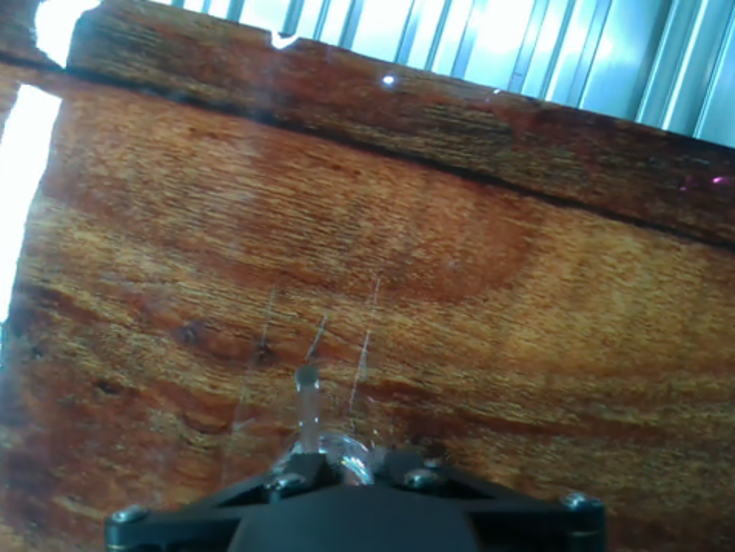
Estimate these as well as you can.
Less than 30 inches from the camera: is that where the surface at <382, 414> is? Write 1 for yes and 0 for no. 1
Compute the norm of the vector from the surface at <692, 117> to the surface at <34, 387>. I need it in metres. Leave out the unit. 0.483
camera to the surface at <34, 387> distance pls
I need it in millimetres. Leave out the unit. 491
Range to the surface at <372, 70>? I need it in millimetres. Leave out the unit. 465
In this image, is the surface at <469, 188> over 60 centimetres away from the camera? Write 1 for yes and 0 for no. 0
